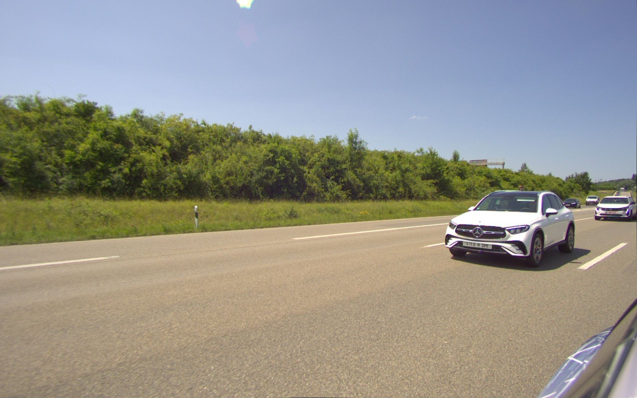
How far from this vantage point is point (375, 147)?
136 ft

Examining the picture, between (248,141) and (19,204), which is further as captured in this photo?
(248,141)

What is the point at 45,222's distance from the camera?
42.7 feet

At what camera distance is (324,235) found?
12266 mm

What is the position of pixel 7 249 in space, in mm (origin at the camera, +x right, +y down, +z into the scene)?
(-8441, 1440, 9068)

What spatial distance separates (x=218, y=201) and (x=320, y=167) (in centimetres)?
1113

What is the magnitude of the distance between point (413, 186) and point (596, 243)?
26032 mm

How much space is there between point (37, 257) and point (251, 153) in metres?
18.8

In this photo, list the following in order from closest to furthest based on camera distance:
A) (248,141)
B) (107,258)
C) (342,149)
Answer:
(107,258)
(248,141)
(342,149)

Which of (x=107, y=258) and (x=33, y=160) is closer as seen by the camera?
(x=107, y=258)

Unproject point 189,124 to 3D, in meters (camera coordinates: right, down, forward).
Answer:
(-9.55, -5.22, 25.30)

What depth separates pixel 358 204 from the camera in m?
27.3

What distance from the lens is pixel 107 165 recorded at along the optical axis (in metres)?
18.3

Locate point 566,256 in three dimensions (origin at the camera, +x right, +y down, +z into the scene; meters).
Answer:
(6.21, 1.46, 8.10)

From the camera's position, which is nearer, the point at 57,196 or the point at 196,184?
the point at 57,196

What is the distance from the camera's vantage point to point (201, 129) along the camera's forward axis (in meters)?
27.7

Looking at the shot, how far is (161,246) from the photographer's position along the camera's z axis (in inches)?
377

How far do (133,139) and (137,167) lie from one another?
6.83 ft

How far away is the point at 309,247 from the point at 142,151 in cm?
1868

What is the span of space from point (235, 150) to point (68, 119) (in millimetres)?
10475

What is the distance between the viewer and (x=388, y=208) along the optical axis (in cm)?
2744

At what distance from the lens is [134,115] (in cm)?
2402

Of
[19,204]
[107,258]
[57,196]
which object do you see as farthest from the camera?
[57,196]
